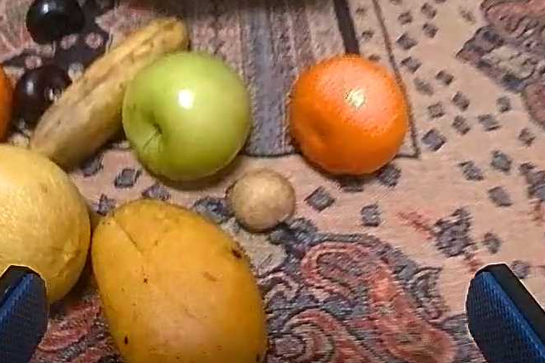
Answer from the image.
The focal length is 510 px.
Operator: If this photo were cut into a left photo and a right photo, which one, left or right, would the green apple mostly be missing from?
A) left B) right
Robot: B
Operator: Which would hide a smaller part of the camera image when carried close to the lens, the small tan round fruit located at x=260, y=198 or the green apple?
A) the small tan round fruit B) the green apple
Robot: A
Operator: Would a negative result for the width of the green apple minus the width of the small tan round fruit located at x=260, y=198 indicate a calculation mistake?
A) no B) yes
Robot: B
